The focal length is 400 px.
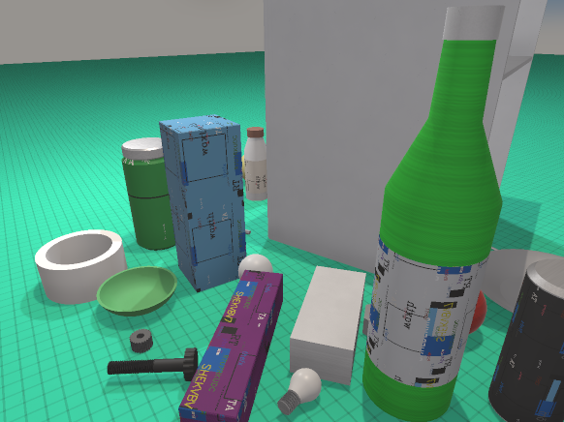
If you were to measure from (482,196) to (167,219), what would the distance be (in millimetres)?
420

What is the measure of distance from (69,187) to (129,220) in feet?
0.777

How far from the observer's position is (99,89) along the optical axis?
2.121 meters

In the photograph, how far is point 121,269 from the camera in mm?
491

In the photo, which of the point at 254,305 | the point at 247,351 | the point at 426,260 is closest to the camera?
the point at 426,260

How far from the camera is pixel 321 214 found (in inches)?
20.98

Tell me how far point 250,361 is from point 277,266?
212 mm

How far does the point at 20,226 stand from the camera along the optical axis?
0.642 m

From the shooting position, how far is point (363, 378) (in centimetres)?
35.4

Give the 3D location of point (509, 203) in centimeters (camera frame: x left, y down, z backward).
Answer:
(-40.8, -1.3, -72.2)

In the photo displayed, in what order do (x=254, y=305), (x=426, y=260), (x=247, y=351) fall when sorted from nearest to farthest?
(x=426, y=260)
(x=247, y=351)
(x=254, y=305)

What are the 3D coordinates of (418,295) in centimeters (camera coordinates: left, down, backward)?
(-9.4, 5.8, -27.4)

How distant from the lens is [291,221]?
567mm

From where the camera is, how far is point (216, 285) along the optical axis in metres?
0.491

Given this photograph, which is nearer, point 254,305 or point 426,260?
point 426,260

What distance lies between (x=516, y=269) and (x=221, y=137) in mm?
405

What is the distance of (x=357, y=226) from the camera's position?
1.664ft

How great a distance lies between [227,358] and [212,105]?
1445 millimetres

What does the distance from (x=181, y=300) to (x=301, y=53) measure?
1.063ft

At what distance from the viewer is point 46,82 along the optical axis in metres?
2.418

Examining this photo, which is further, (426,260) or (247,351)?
(247,351)

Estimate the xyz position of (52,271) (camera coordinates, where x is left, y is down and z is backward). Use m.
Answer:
(0.260, 0.069, -0.441)
